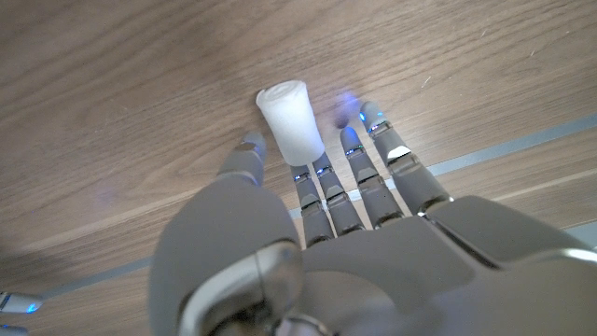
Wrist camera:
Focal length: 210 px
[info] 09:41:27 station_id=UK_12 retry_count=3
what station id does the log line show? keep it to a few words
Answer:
station id UK_12
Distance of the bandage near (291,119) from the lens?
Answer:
13.7 cm
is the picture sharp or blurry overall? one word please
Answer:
blurry
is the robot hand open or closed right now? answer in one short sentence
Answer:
the hand is open, with its fingers stretched out.
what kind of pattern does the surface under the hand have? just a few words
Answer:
brown wood grain
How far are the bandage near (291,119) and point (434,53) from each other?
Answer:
11.5 cm
